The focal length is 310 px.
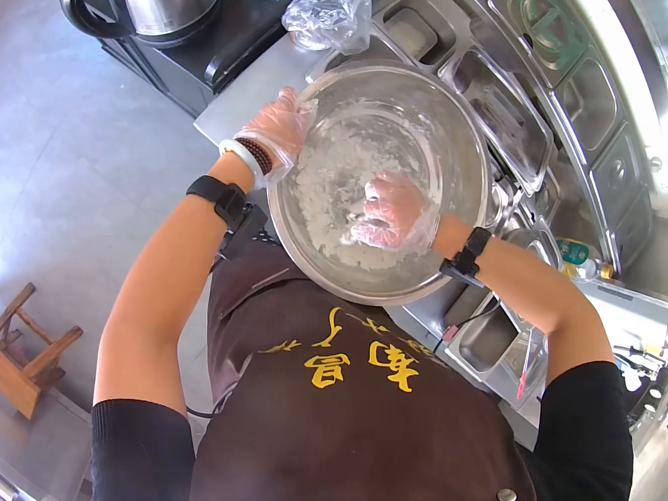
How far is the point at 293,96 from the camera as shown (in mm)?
333

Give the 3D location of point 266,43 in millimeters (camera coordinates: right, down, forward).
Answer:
(-102, -329, 402)

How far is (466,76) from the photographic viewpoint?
0.52 m

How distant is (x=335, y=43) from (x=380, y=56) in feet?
0.60

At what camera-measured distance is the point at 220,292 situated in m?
0.52

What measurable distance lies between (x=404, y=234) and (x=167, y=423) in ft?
1.07

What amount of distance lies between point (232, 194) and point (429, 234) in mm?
236

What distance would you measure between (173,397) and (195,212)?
0.538 feet

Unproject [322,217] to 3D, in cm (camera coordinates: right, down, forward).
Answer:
(-1.8, -5.2, 48.4)

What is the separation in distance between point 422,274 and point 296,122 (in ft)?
0.99

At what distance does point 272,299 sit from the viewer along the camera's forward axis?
415 millimetres

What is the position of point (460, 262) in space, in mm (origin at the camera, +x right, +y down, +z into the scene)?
(156, 15, 359)

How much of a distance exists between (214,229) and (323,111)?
27.0 centimetres

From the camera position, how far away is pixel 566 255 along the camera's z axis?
1.911 feet

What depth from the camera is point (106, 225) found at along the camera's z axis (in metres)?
1.05

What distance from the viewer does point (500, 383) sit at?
0.68 metres

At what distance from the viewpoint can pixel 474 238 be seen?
1.115ft

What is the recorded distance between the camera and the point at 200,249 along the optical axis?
263 mm
